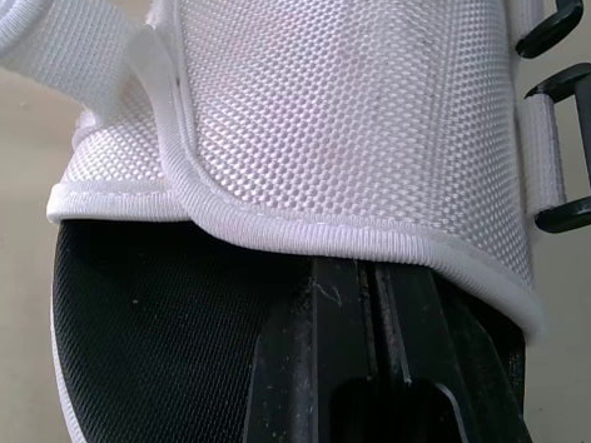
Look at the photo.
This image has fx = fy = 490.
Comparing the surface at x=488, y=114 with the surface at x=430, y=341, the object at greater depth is the surface at x=488, y=114.
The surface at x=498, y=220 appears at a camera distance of 8.3 centimetres.
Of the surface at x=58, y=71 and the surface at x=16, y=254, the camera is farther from the surface at x=16, y=254.
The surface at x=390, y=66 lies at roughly 8.7 centimetres from the camera.
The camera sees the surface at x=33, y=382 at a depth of 11.0 centimetres.
